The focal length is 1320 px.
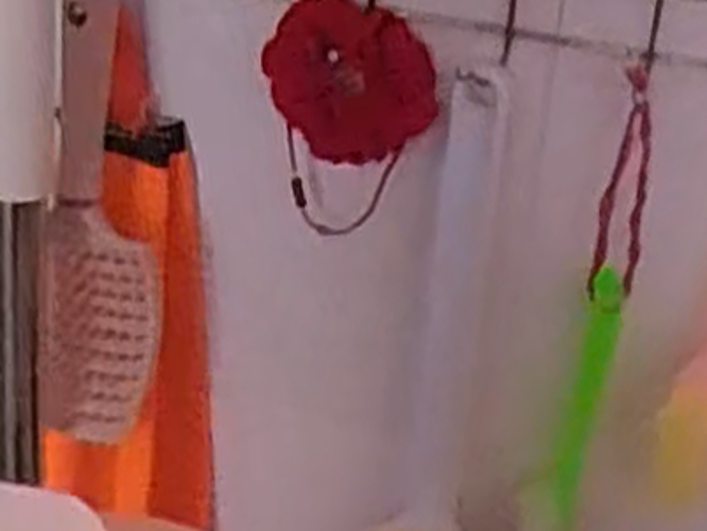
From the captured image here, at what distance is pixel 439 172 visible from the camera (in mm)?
605

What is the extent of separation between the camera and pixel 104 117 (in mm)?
647

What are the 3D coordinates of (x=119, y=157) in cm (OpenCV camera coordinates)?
(-11.4, -5.3, 66.0)

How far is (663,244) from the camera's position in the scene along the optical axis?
0.604 metres

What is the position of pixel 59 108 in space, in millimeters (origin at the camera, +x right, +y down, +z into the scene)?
(-141, -77, 654)

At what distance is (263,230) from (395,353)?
0.330ft

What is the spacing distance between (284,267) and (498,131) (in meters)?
0.142

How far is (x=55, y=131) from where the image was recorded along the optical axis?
0.664 m

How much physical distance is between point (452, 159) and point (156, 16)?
15.1cm

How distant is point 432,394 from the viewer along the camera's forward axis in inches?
27.92

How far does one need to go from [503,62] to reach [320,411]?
24.6 centimetres

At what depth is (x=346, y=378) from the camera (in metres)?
0.715

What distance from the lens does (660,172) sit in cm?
58.0

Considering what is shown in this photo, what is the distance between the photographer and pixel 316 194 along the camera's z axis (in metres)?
0.630

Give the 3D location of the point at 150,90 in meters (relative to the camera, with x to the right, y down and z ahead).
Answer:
(-0.094, -0.082, 0.625)

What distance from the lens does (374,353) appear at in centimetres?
69.9

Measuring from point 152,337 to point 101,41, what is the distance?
148mm

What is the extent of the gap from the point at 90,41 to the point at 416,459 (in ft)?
0.936
